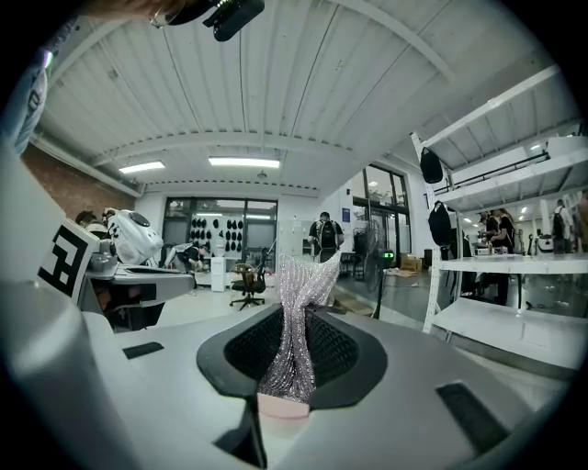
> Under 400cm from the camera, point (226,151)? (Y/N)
Y
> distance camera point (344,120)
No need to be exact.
158cm
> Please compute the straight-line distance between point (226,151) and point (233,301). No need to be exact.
280cm
